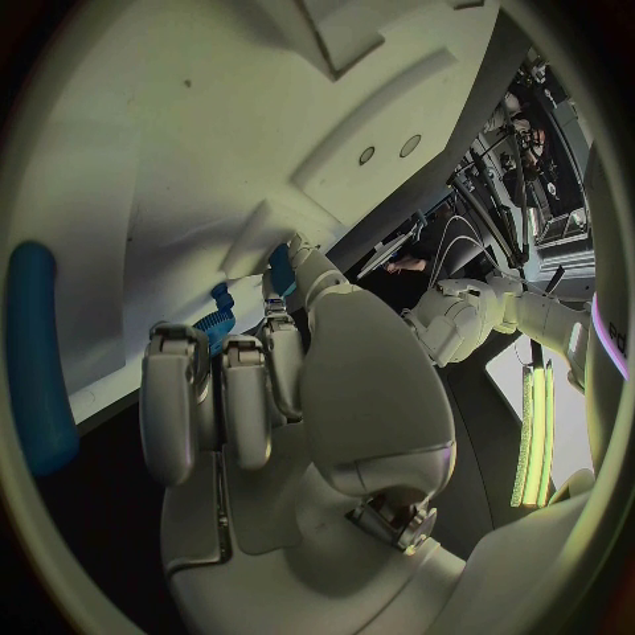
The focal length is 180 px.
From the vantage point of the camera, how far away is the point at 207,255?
0.296 feet

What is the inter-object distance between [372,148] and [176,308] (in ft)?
0.51

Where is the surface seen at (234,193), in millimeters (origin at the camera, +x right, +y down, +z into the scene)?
(-36, -46, 70)

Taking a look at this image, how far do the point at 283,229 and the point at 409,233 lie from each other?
4.951ft

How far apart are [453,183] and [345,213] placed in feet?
1.82

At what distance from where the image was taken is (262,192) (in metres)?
0.08

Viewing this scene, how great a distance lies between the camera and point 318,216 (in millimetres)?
137

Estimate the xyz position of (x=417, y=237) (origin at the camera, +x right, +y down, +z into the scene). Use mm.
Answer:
(836, -516, 1230)

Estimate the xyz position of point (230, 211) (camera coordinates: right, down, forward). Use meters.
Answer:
(-0.041, -0.043, 0.077)

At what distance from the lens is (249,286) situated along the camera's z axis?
0.557 ft

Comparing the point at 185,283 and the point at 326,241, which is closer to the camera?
the point at 185,283

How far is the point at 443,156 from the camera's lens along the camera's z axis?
19.5 centimetres

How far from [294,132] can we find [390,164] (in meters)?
0.10

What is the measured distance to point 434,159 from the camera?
0.19m

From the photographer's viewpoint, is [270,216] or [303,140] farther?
[270,216]

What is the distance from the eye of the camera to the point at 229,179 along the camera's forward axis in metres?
0.06

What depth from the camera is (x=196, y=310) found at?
5.02 inches

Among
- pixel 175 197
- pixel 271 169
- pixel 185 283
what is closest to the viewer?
pixel 175 197

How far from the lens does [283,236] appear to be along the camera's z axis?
11.9cm

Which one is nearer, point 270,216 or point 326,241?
point 270,216

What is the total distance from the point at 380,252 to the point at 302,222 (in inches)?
58.90

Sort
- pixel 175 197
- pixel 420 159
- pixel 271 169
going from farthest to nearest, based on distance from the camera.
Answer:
pixel 420 159 > pixel 271 169 > pixel 175 197

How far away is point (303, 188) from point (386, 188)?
130mm
